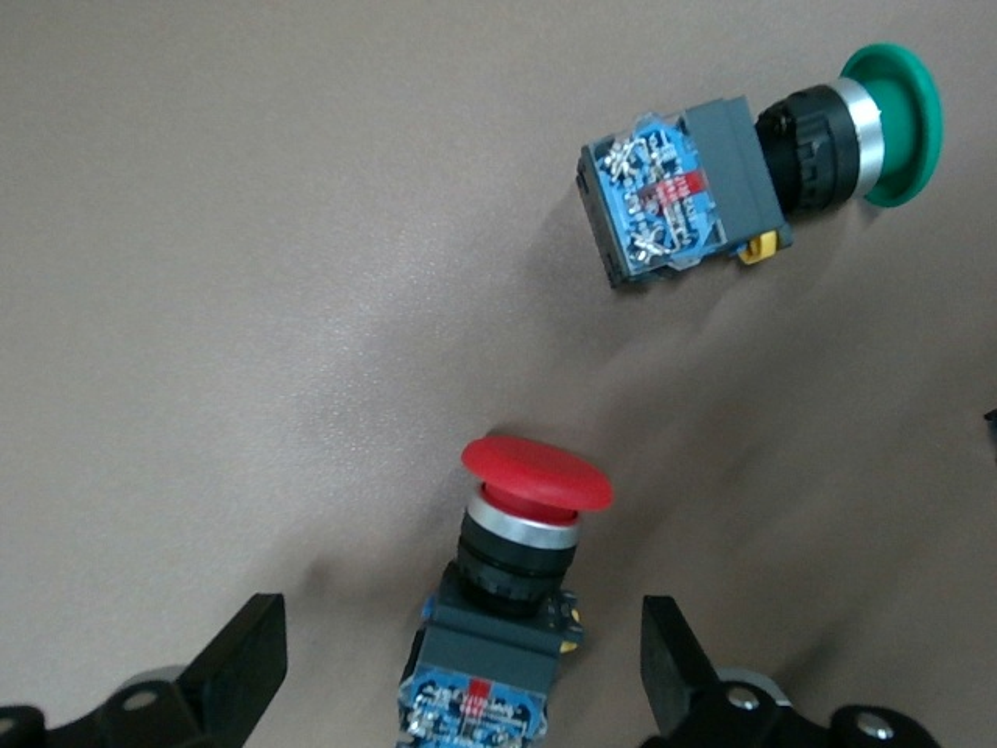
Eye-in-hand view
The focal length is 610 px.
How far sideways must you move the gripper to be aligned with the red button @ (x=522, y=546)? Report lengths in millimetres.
15 millimetres to the right
